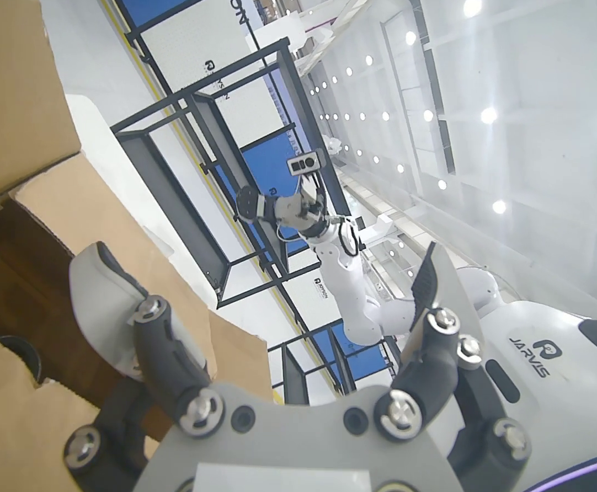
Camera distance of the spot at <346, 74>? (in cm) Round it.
The spot at <346, 74> sits about 552 cm away.
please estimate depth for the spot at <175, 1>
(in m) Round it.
I'd say 2.22 m.
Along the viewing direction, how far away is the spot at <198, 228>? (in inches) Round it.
About 52 in.
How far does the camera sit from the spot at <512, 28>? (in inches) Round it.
110 in from the camera.
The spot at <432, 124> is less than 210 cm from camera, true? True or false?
false
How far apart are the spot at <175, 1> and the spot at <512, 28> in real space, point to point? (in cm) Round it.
Around 380 cm, point to point.
